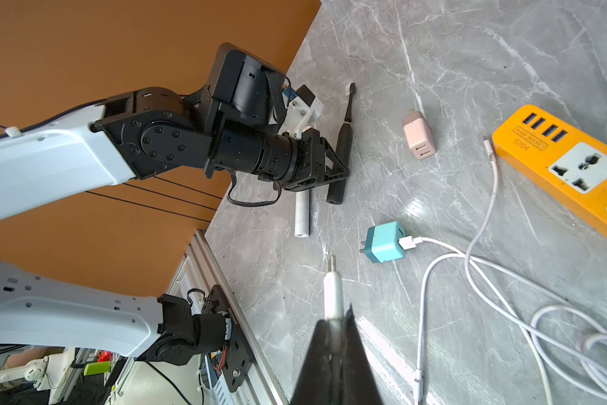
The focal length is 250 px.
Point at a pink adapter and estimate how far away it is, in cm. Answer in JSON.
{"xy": [415, 127], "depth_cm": 31.9}
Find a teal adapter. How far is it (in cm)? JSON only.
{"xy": [381, 249], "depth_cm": 30.8}
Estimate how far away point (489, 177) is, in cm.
28.8
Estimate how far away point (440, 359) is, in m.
0.26
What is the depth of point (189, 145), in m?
0.24
